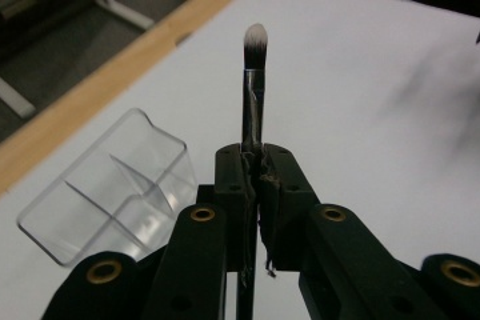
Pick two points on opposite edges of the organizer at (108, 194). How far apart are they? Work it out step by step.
Real span ~ 13.0 cm
Edge pixels: (56, 261), (183, 141)
Span in pixels = sqrt((183 - 56)**2 + (261 - 141)**2) = 175 px
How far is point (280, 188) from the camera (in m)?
0.079
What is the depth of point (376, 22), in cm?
45.6
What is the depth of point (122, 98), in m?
0.409
